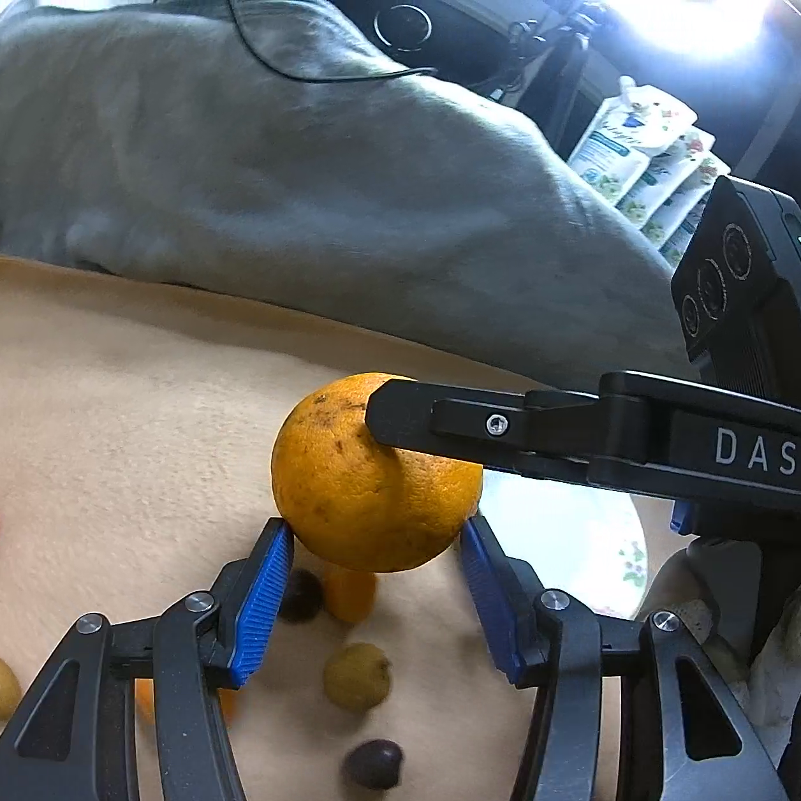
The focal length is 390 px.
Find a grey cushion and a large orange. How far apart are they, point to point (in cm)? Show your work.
Grey cushion: at (257, 159), depth: about 16.8 cm
Large orange: at (365, 486), depth: about 10.9 cm
Offset in the image plane: about 17.0 cm
Depth offset = 16.8 - 10.9 = 5.9 cm
Distance = sqrt(offset in the image plane^2 + depth offset^2) = sqrt(17.0^2 + 5.9^2) = 18.0 cm
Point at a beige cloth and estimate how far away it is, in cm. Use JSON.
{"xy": [97, 416], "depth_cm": 16.2}
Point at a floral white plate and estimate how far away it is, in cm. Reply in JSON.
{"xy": [632, 560], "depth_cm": 23.9}
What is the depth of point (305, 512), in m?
0.113
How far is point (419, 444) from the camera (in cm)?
9.8
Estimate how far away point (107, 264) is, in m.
0.192
